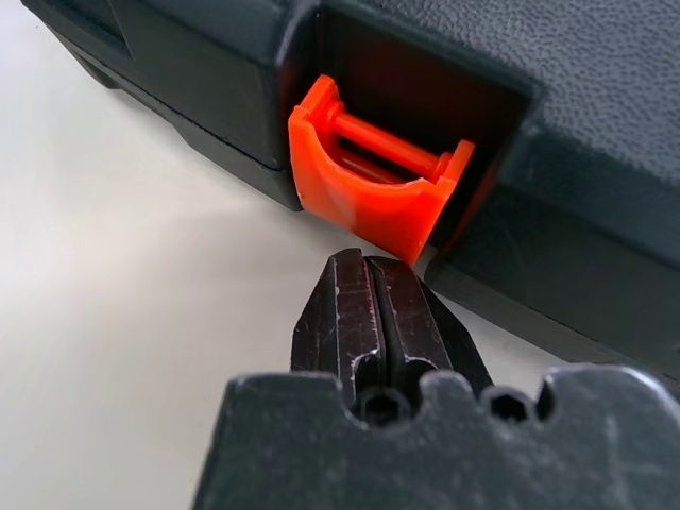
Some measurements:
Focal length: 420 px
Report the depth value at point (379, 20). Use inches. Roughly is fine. about 2 in
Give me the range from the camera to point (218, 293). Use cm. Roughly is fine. about 11 cm
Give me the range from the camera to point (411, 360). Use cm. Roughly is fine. about 6 cm
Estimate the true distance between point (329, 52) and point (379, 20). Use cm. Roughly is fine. about 1 cm
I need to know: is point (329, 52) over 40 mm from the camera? yes
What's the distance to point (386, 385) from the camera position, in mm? about 64 mm
